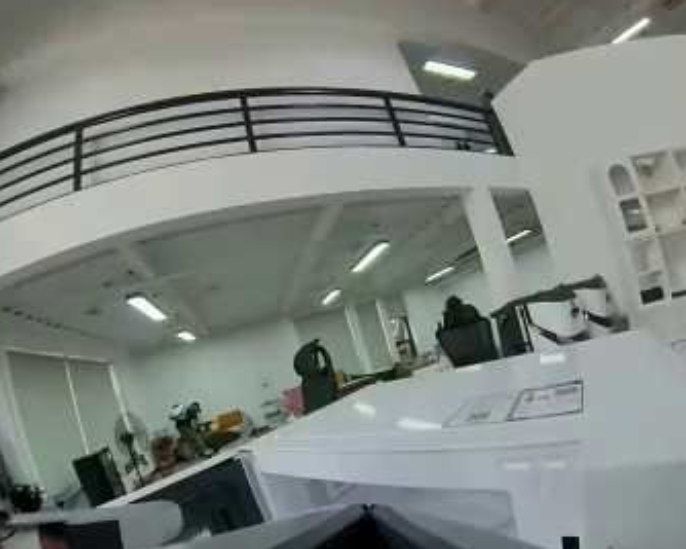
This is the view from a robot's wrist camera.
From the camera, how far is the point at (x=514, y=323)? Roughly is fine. 2.3 m from the camera.
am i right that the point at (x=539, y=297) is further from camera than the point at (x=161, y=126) nope
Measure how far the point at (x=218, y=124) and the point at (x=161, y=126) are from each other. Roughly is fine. They're about 0.5 m apart.
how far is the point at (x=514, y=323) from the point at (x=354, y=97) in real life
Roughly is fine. Estimated: 2.8 m.
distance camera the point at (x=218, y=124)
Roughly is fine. Somewhere near 2.8 m.
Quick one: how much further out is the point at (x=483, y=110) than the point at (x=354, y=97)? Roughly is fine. 0.6 m, approximately.
